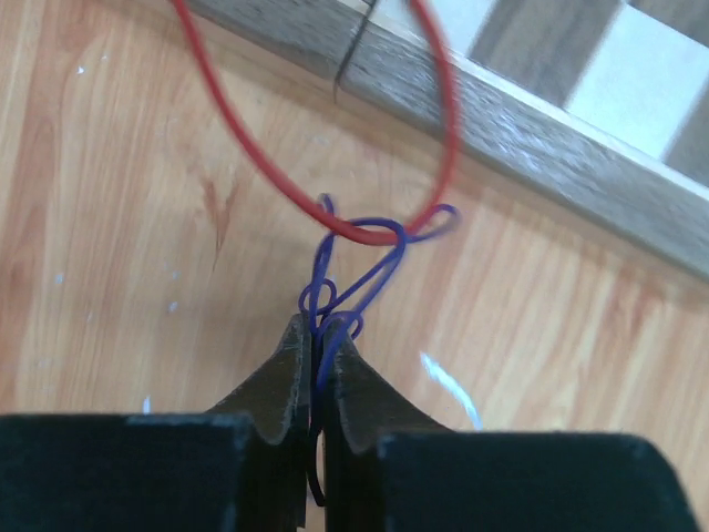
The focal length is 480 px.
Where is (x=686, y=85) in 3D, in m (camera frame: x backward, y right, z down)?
(-0.132, 0.088, -0.048)

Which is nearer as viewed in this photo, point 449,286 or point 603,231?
point 603,231

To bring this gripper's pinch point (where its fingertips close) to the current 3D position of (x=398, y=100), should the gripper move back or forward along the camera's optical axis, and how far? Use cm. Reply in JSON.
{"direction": "back", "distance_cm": 1.9}

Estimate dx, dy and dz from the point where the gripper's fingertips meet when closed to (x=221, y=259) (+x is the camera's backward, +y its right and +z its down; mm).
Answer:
(-9, -33, -21)

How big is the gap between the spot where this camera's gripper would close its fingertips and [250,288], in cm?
2.8

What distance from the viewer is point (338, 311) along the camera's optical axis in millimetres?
160

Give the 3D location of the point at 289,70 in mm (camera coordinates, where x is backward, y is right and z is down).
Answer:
(-137, -19, -56)

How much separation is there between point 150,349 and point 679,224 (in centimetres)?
16.6

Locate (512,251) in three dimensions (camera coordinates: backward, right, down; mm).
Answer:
(-161, 51, -5)

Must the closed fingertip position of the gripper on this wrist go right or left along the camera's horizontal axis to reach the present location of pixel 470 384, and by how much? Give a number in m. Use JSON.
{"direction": "right", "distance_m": 0.050}

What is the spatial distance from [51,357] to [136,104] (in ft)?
0.30

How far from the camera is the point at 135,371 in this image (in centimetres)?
16.1

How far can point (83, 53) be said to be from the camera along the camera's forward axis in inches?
5.88

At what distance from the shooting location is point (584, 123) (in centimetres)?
13.2

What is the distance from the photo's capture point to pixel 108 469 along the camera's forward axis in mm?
31

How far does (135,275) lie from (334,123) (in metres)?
0.08

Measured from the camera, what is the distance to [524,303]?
16.3cm

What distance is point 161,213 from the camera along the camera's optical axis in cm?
15.6

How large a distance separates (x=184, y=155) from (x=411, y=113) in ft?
0.25

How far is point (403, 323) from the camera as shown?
162mm

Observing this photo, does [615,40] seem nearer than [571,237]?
Yes

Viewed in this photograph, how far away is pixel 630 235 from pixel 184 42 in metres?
0.15

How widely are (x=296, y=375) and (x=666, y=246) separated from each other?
11.0cm

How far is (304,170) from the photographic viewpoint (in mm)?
156

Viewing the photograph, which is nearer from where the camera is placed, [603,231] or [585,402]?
[603,231]
